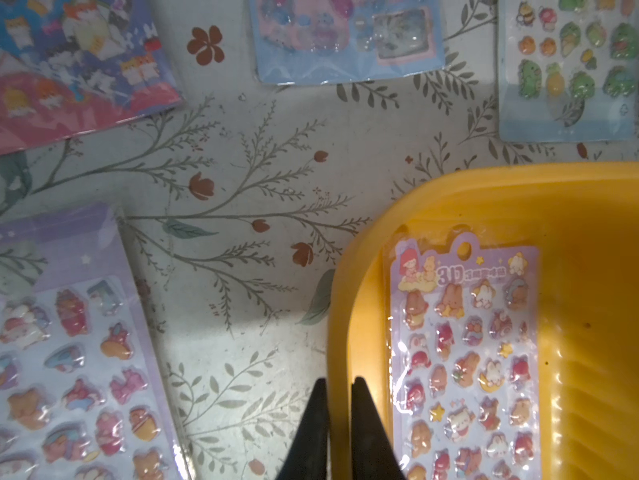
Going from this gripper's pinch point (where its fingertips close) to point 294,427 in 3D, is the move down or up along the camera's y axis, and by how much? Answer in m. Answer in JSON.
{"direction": "down", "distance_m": 0.041}

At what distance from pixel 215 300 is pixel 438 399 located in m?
0.125

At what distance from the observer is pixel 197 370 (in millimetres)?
134

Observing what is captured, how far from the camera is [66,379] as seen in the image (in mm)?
128

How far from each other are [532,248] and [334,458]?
0.469ft

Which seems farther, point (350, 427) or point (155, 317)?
point (155, 317)

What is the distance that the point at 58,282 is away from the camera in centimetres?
12.5

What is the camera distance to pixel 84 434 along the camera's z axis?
0.130 meters

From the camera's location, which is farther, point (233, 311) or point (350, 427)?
point (233, 311)

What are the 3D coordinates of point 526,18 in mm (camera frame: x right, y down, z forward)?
(116, -117, 142)

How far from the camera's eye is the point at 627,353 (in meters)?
0.119

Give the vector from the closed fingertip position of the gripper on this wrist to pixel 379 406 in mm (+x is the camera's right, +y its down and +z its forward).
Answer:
(24, 29, 40)

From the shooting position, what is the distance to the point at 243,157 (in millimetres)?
131

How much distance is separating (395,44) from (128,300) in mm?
171

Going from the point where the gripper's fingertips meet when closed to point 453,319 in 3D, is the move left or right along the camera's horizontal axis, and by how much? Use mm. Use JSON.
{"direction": "right", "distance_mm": 64}

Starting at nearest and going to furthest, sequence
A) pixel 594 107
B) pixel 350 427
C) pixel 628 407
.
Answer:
pixel 350 427, pixel 628 407, pixel 594 107

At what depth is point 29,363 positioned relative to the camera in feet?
0.414

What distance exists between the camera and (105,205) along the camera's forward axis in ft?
0.405

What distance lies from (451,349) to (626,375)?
0.267 feet

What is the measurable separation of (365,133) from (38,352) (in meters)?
0.176

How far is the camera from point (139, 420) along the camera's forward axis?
0.130m

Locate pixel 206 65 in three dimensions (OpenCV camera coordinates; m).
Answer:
(-0.051, -0.075, 0.127)

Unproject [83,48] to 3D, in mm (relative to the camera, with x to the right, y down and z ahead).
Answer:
(-99, -76, 121)

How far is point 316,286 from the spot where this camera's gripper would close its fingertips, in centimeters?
5.3

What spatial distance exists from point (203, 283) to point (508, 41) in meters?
0.203

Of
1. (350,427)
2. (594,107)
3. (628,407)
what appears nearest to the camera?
(350,427)
